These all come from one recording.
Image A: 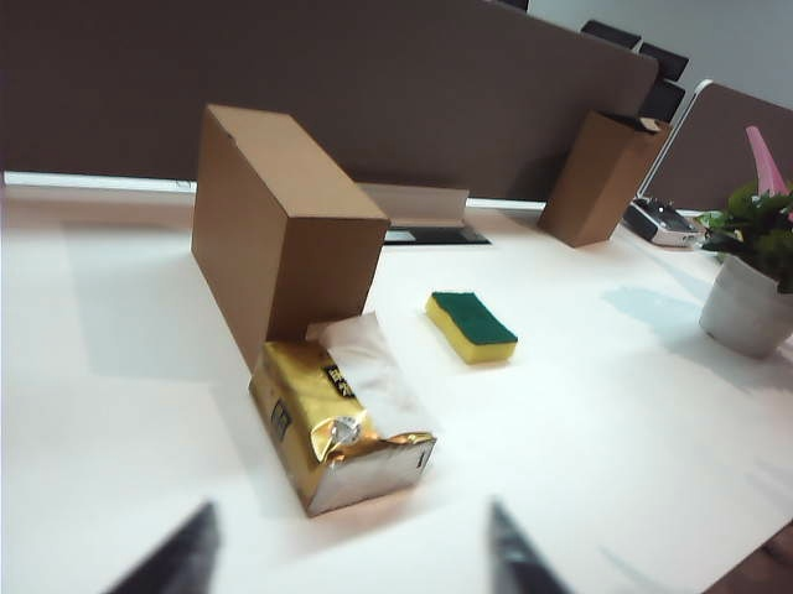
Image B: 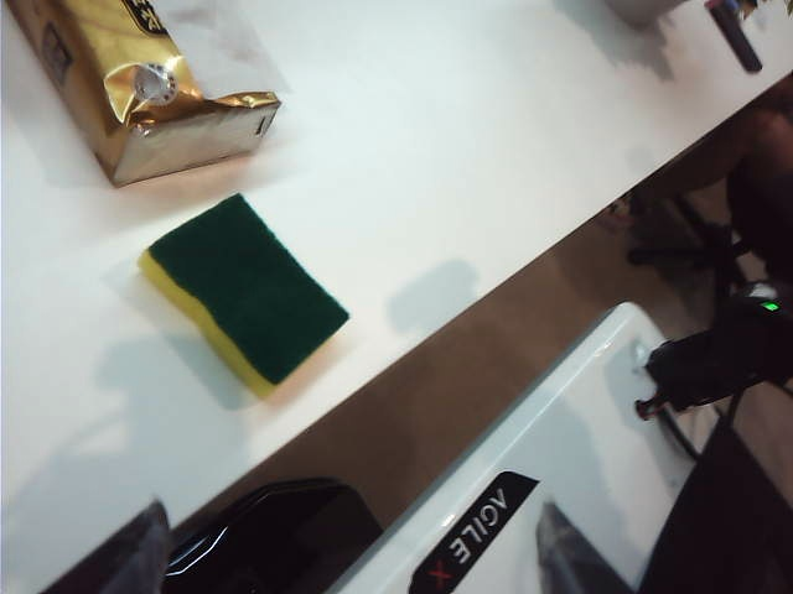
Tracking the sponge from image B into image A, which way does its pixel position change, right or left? Right
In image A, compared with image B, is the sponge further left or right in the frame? Right
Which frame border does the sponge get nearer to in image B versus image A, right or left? Left
